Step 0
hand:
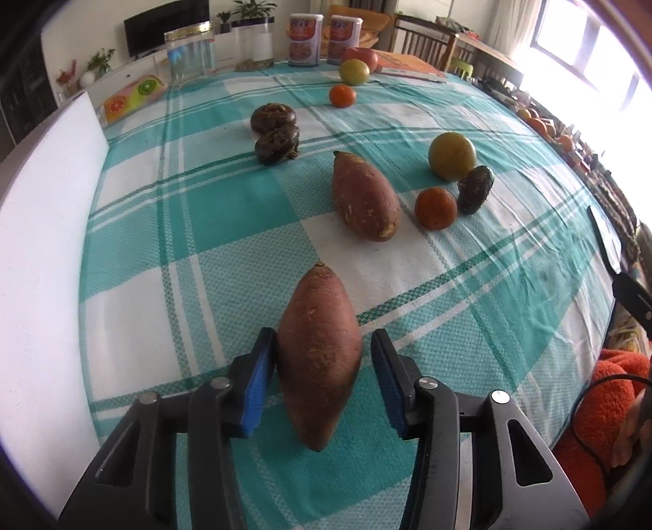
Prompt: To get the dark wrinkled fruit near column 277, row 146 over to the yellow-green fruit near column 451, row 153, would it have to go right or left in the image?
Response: right

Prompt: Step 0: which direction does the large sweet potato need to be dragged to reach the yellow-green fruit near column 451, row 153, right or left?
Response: right

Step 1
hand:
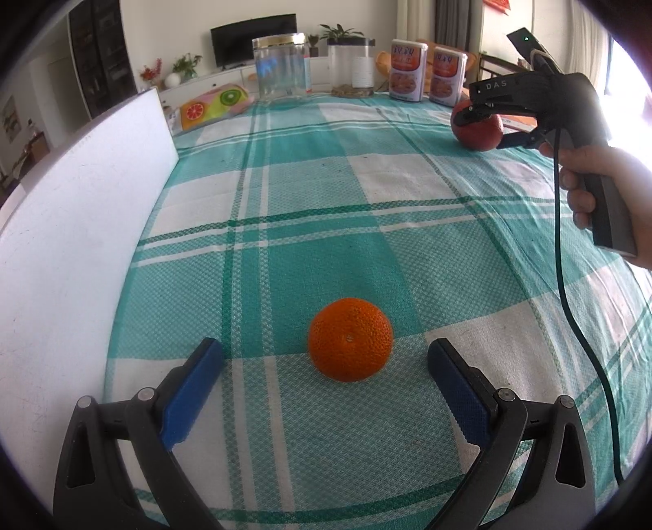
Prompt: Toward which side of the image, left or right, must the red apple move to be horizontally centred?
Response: left

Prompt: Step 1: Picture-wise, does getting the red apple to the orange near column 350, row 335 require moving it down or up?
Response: down

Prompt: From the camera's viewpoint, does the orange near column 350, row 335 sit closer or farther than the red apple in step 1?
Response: closer

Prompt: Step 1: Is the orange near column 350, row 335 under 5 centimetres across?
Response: yes

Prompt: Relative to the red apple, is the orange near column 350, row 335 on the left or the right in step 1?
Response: left

